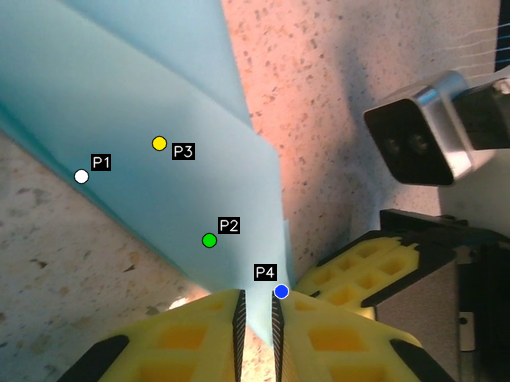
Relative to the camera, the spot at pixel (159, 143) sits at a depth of 8.4 cm.
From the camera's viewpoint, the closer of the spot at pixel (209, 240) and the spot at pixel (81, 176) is the spot at pixel (81, 176).
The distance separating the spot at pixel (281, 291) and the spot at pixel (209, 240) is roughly 2.8 cm.
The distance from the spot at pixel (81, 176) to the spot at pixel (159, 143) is 2.1 cm.
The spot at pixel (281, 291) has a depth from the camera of 8.5 cm.
